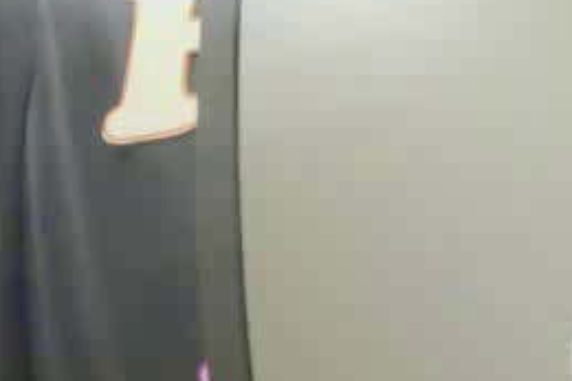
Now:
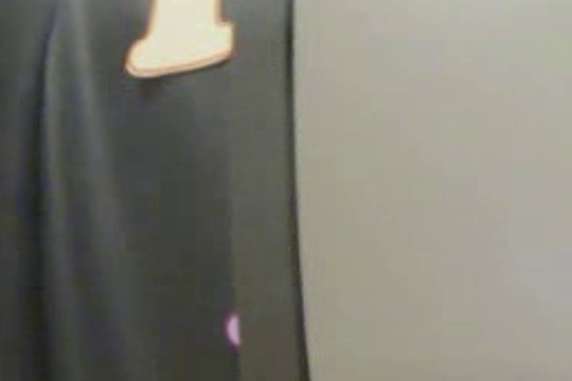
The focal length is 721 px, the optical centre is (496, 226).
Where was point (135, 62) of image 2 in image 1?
[109, 130]
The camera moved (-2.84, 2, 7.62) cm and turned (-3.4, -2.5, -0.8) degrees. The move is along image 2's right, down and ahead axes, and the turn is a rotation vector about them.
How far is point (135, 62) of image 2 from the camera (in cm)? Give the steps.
Match in image 1: (109, 130)
Lens distortion: too large to triangulate
Estimated depth ≈ 77.5 cm
